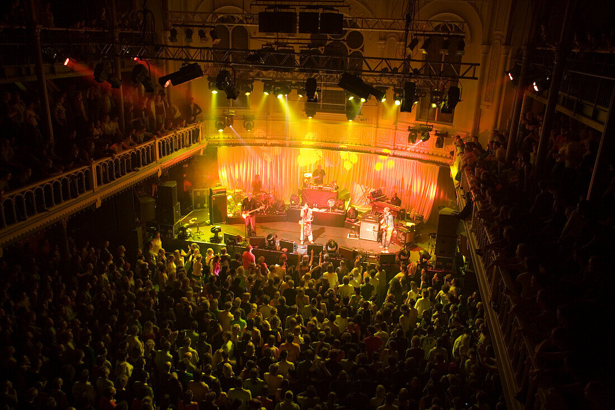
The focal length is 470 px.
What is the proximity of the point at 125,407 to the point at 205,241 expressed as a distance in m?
9.83

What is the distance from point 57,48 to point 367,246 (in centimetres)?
1136

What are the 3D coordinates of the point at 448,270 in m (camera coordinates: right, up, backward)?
(4.01, -1.86, -13.30)

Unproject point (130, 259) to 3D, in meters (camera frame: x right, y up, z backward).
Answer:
(-5.40, -1.67, -14.24)

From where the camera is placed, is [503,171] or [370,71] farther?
[370,71]

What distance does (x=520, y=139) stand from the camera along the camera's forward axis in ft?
38.2

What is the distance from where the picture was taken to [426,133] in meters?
17.8

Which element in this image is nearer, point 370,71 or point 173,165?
point 370,71

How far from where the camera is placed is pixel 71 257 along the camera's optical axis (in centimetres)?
1166

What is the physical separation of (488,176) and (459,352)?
11.7ft

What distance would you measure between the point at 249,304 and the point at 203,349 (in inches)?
69.3

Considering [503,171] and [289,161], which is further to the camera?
[289,161]

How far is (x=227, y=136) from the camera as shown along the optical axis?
20453 mm

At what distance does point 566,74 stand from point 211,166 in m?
14.4

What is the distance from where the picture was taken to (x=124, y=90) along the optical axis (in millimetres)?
16578

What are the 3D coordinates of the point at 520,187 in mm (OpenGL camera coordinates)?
(3963, 333, -8695)

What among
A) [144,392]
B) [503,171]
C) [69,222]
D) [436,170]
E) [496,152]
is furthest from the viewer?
[436,170]

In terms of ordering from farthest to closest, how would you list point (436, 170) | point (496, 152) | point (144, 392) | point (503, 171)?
point (436, 170) > point (496, 152) > point (503, 171) > point (144, 392)

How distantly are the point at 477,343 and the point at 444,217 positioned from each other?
18.3ft

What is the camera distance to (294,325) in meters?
8.56

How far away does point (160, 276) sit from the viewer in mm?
10984

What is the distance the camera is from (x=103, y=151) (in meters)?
12.3

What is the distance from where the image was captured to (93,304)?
9.67 m
